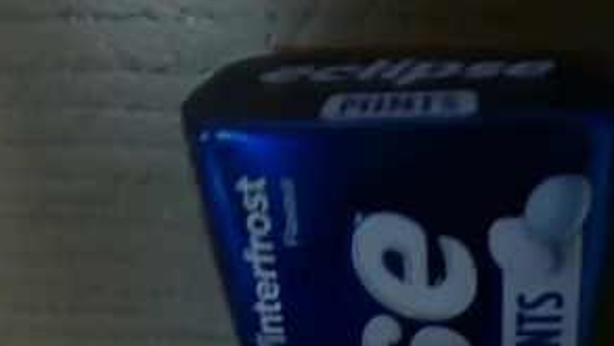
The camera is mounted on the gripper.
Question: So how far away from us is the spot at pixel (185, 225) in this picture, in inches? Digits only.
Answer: 3.6

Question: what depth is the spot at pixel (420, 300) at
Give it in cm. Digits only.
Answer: 5.9

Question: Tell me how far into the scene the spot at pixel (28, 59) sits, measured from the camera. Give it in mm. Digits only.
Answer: 87

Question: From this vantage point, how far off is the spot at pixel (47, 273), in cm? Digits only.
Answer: 9.8

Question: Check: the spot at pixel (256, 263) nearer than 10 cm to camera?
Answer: yep

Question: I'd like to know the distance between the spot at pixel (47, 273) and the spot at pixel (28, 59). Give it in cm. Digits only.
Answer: 2.8

